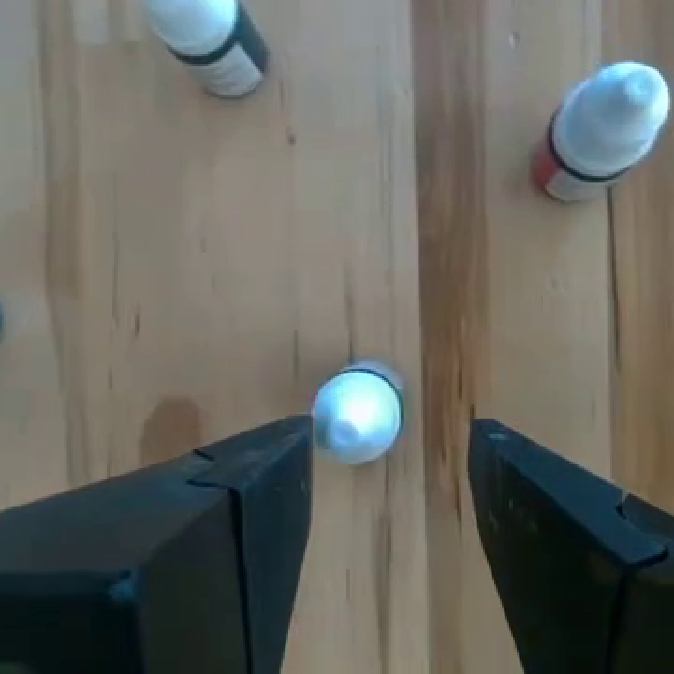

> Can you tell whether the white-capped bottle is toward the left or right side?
left
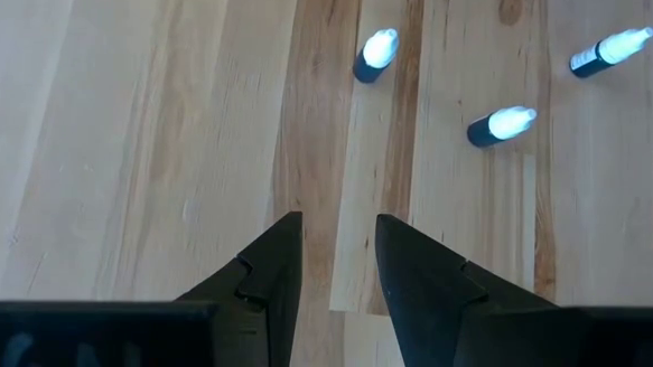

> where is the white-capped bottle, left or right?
right
